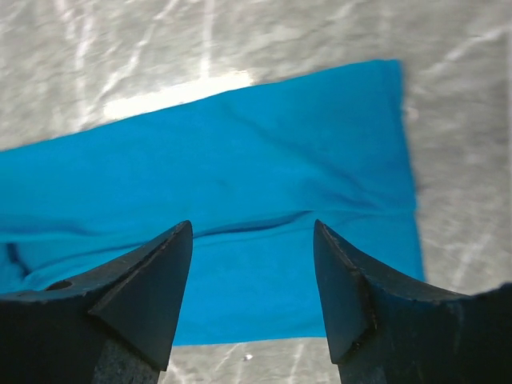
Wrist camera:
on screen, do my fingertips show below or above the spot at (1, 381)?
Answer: Above.
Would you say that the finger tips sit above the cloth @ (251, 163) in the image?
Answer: No.
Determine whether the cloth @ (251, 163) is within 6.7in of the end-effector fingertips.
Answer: Yes.
